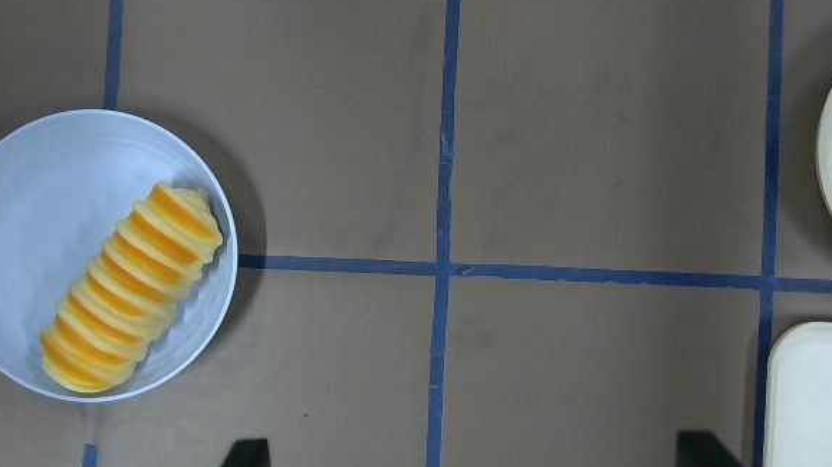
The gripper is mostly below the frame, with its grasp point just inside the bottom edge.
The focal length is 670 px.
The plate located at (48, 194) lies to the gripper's left.
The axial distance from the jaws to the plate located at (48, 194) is 33 cm.
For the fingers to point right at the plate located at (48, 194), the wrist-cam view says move up.
